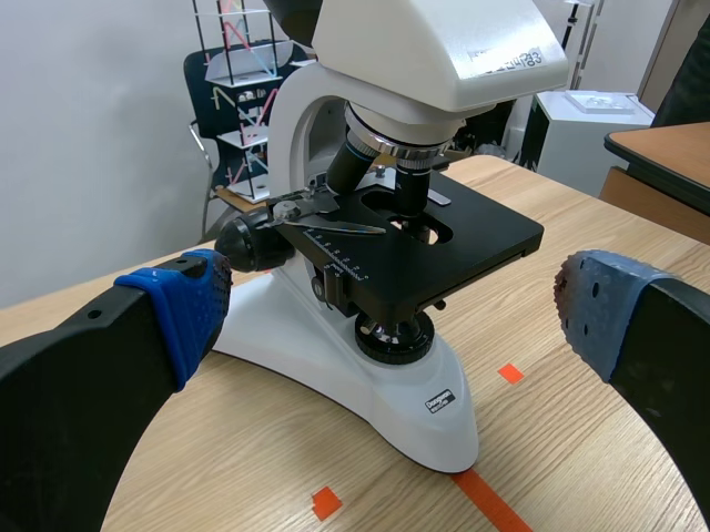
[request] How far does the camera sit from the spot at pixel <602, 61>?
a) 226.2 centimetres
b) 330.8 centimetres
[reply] a
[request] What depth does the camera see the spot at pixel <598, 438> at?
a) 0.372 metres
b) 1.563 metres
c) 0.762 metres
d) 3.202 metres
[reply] a
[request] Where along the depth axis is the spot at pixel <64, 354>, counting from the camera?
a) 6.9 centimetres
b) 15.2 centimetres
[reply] a
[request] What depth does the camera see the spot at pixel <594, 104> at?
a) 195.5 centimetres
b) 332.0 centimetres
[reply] a
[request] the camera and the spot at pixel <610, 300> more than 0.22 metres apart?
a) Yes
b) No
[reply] b
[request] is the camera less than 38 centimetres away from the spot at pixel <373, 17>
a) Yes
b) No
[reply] a
